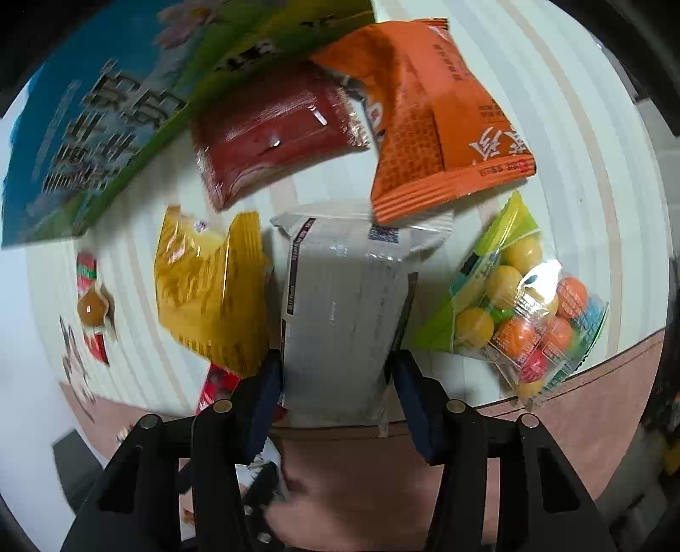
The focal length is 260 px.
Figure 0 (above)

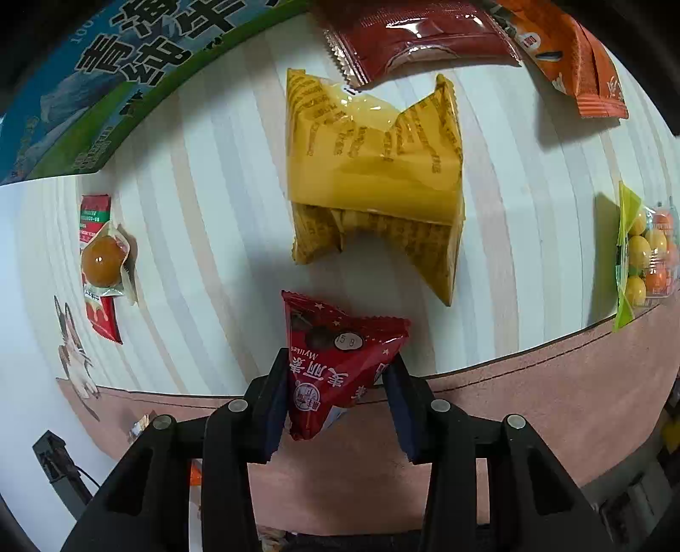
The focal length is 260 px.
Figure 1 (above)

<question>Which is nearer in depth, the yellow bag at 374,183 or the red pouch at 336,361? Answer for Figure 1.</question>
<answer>yellow bag</answer>
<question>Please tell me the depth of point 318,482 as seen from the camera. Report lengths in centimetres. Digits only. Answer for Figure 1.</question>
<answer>17.5</answer>
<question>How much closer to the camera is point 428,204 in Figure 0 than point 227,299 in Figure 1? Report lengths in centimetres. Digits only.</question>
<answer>4.9</answer>
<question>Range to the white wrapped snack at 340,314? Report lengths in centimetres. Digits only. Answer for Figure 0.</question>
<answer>9.5</answer>
